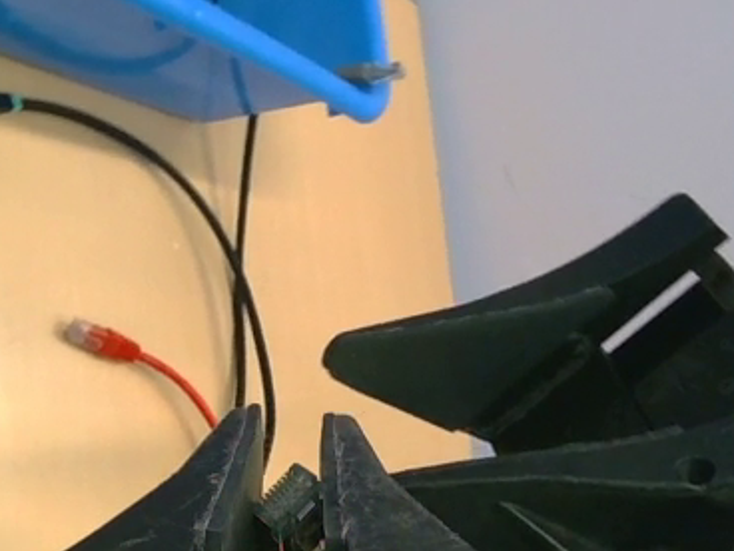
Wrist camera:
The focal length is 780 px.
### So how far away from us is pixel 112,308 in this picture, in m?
about 0.423 m

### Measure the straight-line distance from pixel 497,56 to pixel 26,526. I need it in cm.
about 74.0 cm

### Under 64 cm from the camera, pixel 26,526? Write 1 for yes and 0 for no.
1

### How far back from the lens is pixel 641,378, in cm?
about 24.1 cm

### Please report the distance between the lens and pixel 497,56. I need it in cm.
about 91.5 cm

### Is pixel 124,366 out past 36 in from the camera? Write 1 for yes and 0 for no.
0

